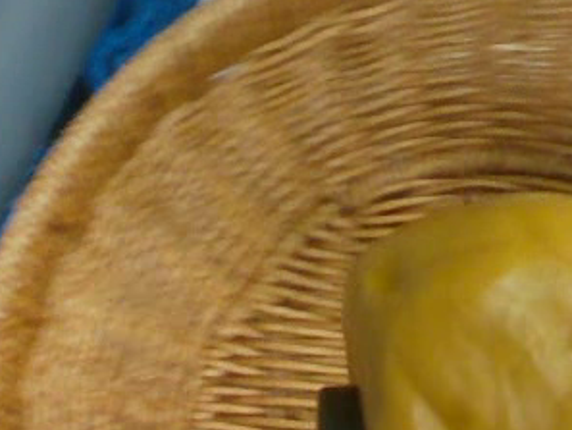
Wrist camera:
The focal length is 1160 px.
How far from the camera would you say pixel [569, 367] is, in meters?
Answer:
0.150
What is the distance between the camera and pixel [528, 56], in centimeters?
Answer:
31.3
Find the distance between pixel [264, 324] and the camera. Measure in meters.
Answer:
0.331
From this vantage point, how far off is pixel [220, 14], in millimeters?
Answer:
297
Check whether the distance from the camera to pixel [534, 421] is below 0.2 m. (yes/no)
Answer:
yes
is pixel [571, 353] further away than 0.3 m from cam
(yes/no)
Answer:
no
